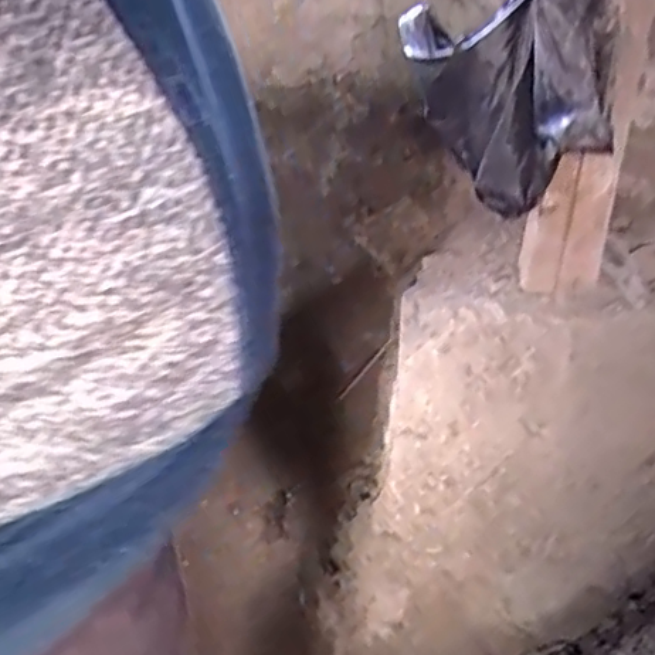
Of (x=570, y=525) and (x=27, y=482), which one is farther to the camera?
(x=570, y=525)

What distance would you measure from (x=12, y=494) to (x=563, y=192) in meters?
0.939

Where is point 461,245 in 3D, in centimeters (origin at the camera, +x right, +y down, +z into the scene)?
(20.2, -12.3, 120.5)

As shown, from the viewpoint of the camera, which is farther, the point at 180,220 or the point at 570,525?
the point at 570,525

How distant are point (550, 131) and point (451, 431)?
1.303 ft

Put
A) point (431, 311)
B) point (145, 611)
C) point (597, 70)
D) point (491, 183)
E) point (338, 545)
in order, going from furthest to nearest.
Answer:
point (338, 545) > point (431, 311) > point (491, 183) > point (597, 70) > point (145, 611)

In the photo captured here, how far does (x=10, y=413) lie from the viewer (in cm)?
15.8

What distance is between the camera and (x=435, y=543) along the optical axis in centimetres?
106.9

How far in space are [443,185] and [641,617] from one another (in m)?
0.668

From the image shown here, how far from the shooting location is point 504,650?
1.109 metres

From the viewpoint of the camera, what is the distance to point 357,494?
120.6cm

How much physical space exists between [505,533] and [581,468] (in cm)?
13.6

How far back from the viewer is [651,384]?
981 mm

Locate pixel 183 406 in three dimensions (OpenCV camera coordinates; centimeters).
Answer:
(-3.0, 1.7, 17.5)

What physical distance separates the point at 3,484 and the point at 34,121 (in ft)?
0.224

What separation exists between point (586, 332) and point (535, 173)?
223 millimetres

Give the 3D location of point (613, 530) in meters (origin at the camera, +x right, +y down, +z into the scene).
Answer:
(0.375, 0.267, 1.049)

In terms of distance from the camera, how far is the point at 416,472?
1054 millimetres

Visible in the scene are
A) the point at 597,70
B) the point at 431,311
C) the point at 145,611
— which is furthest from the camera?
the point at 431,311

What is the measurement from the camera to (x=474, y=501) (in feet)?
3.459

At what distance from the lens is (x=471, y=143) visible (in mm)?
983

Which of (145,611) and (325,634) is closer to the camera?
(145,611)

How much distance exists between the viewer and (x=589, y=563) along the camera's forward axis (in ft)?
3.482
